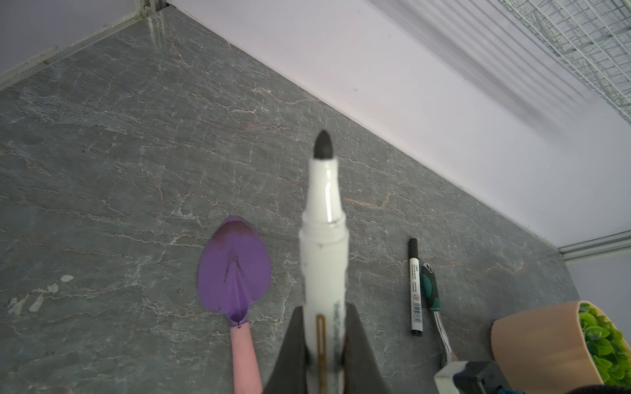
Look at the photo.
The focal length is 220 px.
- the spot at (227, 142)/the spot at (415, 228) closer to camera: the spot at (227, 142)
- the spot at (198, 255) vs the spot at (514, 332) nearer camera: the spot at (198, 255)
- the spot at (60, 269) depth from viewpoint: 190 mm
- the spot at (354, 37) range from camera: 403 mm
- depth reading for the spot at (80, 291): 189 mm
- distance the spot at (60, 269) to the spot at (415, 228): 458 mm
